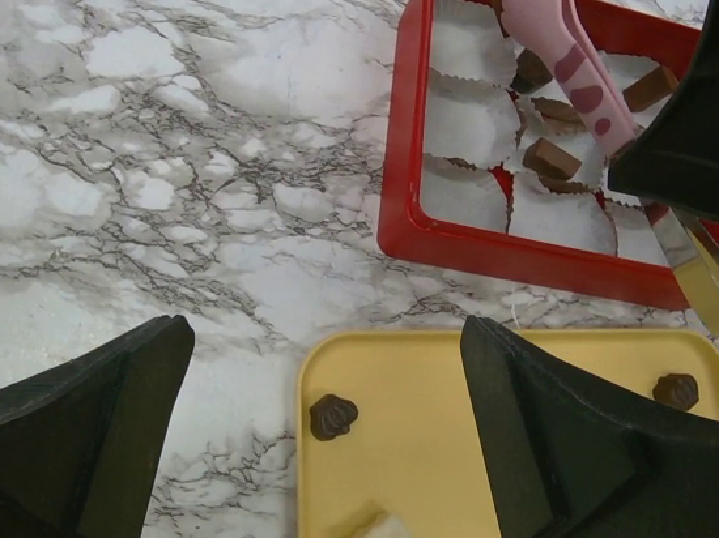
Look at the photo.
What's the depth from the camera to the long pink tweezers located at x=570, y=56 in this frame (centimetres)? Approximately 28.8 cm.
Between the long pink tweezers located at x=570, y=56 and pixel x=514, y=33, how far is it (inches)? Roughly 1.9 in.
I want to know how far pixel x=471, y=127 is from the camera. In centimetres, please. Estimated at 37.1 cm.
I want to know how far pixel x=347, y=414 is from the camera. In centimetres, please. It's roughly 28.4 cm from the lens.
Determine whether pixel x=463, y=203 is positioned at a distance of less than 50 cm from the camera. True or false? True.
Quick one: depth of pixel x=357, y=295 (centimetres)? It's roughly 32.2 cm from the lens.
